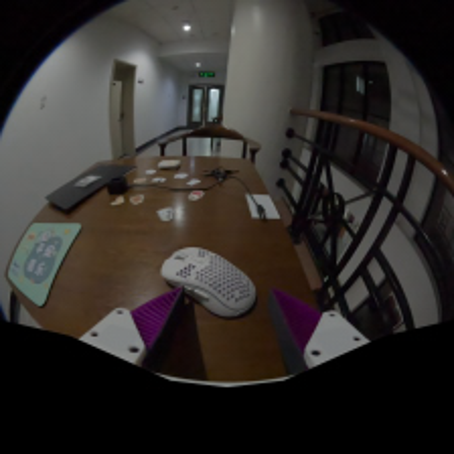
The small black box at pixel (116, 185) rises 3.1 cm from the table.
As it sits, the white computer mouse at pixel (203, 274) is 3.9 cm tall.
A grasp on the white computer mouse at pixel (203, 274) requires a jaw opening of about 5.4 cm.
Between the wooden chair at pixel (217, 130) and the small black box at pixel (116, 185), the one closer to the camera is the small black box.
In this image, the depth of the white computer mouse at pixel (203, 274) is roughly 18.7 cm.
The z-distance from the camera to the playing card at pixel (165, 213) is 33.7 cm.
